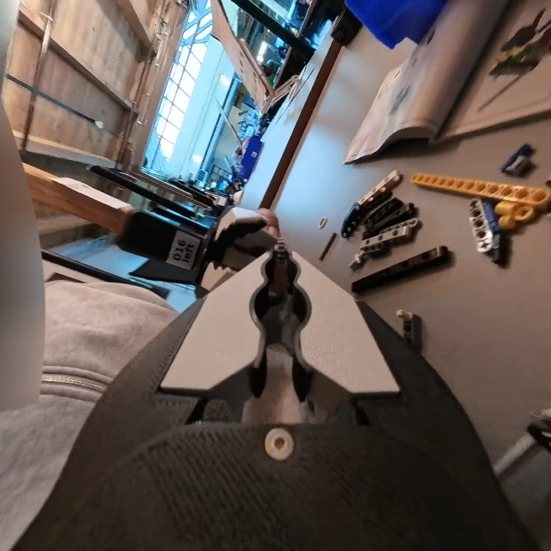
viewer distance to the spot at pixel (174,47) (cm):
488.5
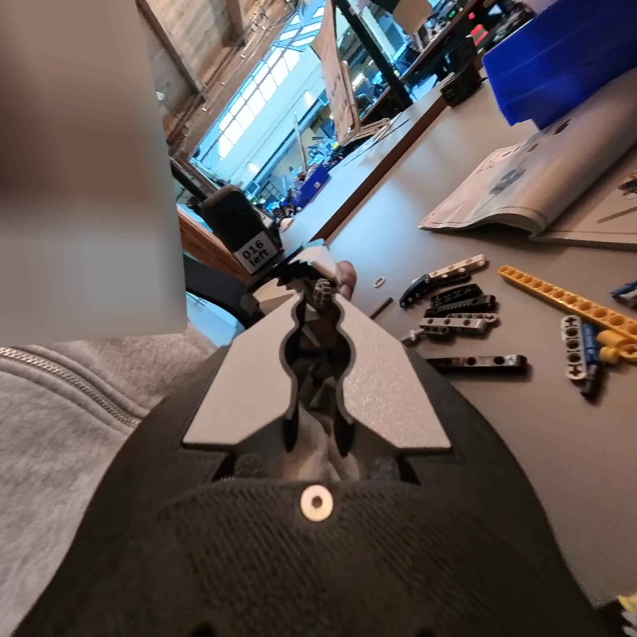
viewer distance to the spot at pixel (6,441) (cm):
12.9
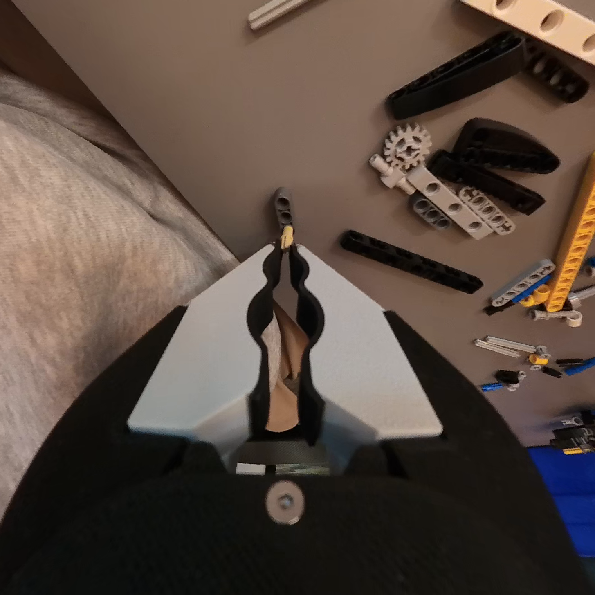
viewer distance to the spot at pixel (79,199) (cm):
11.4
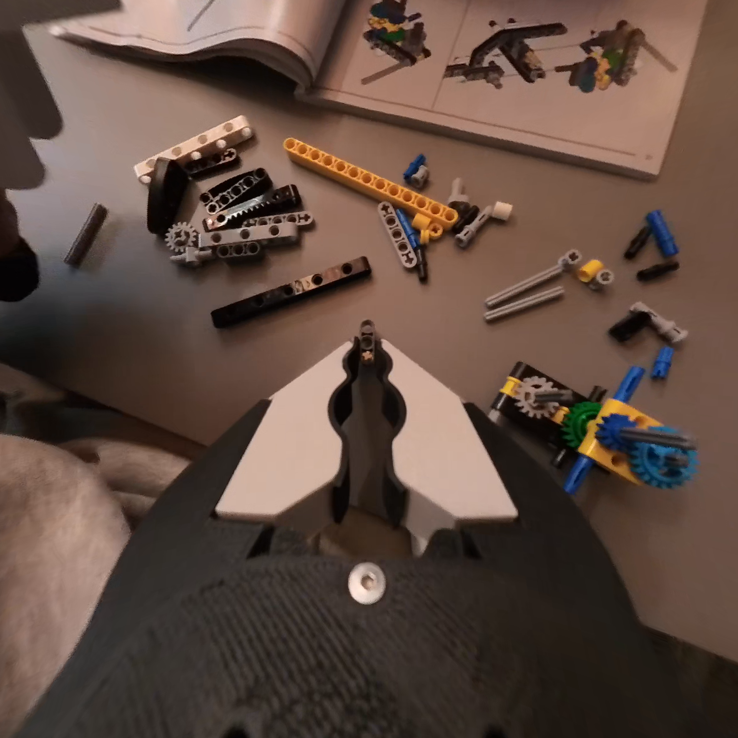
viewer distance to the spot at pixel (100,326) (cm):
17.4
